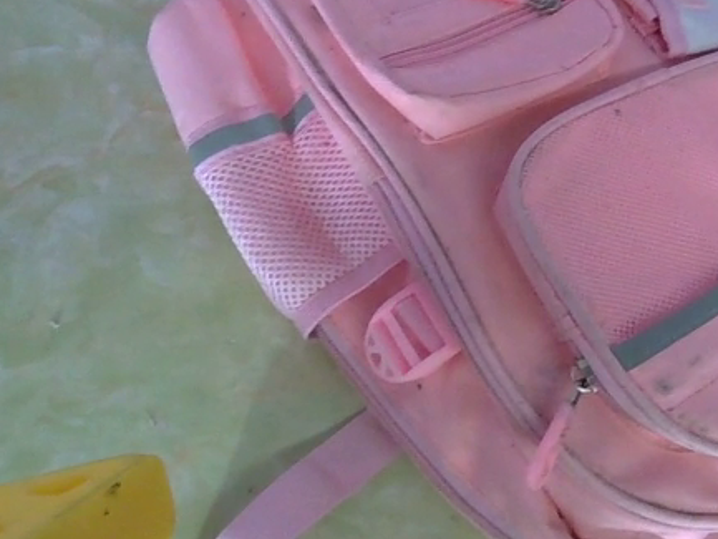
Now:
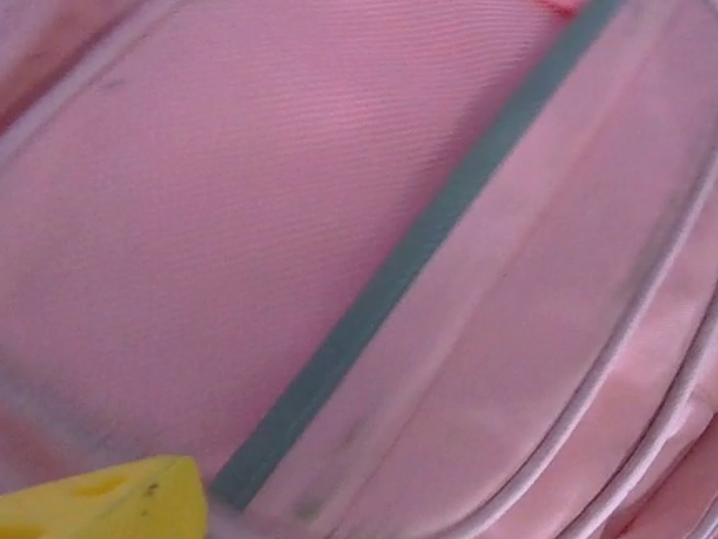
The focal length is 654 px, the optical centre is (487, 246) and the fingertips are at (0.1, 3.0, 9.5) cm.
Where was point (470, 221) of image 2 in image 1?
out of view
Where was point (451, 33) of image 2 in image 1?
out of view
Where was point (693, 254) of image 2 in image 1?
out of view
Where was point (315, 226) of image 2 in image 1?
[696, 239]
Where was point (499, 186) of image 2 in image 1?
out of view
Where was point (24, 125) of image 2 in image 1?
[572, 112]
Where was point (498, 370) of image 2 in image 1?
out of view
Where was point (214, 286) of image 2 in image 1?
[638, 245]
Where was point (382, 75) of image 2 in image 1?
out of view
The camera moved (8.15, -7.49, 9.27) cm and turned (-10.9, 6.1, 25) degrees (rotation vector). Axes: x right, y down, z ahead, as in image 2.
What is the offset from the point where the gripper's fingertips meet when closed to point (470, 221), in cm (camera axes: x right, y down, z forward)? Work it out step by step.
In image 1: out of view, so can't triangulate
Depth ≈ 16.9 cm
Right of the camera = (x - centre x) · depth / focal length = (470 - 487) · 16.9 / 654 = -0.4 cm
Down from the camera = (y - centre y) · depth / focal length = (221 - 246) · 16.9 / 654 = -0.6 cm
From the fingertips = (right, down, depth) - fingertips = (-0.4, -0.6, 16.9) - (0.1, 3.0, 9.5) = (-0.5, -3.6, 7.4) cm
Between the fingers? no
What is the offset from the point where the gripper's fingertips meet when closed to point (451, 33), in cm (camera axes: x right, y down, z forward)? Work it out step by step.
In image 1: out of view, so can't triangulate
Depth ≈ 19.8 cm
Right of the camera = (x - centre x) · depth / focal length = (451 - 487) · 19.8 / 654 = -1.1 cm
Down from the camera = (y - centre y) · depth / focal length = (33 - 246) · 19.8 / 654 = -6.4 cm
From the fingertips = (right, down, depth) - fingertips = (-1.1, -6.4, 19.8) - (0.1, 3.0, 9.5) = (-1.2, -9.4, 10.3) cm
Between the fingers? no
